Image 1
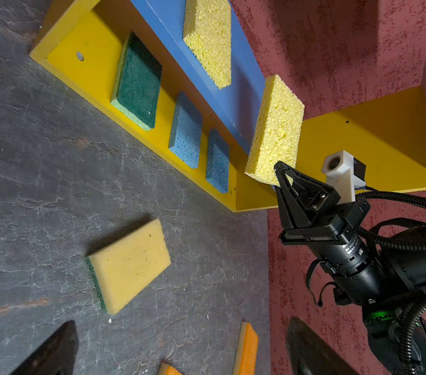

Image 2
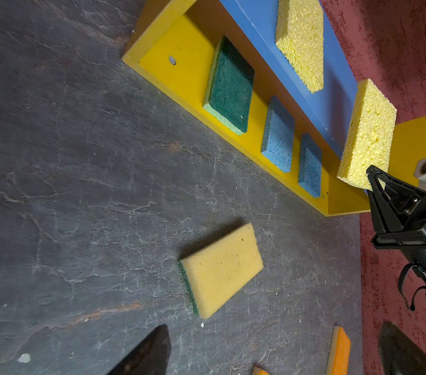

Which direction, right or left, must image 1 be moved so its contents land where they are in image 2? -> right
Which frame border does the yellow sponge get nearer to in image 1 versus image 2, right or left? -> left
